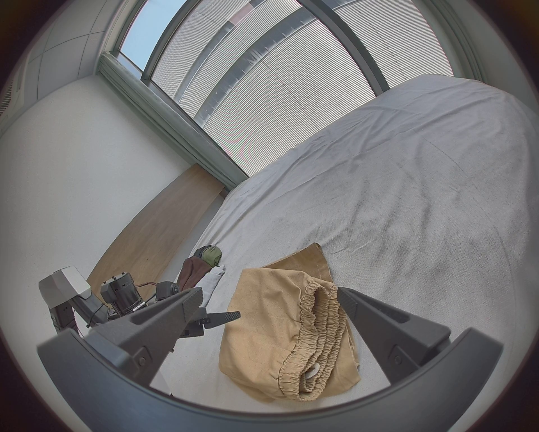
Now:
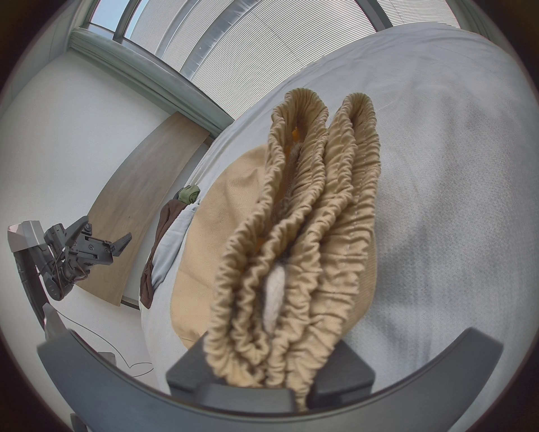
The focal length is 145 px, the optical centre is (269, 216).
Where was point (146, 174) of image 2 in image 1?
[166, 221]
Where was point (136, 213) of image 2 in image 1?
[154, 257]
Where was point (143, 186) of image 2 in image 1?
[162, 232]
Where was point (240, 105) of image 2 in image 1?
[252, 161]
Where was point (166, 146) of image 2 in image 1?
[185, 196]
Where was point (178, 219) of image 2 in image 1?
[204, 279]
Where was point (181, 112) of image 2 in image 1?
[200, 164]
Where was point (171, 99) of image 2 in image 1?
[192, 151]
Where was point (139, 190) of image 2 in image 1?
[159, 235]
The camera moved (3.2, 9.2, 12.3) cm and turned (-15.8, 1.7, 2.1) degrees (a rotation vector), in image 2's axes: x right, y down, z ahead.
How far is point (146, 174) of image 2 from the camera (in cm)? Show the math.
In image 1: (166, 221)
Lens distortion: too large to triangulate
Estimated depth ≈ 78.3 cm
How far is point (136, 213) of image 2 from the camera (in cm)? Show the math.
In image 1: (154, 257)
Lens distortion: too large to triangulate
Estimated depth ≈ 70.3 cm
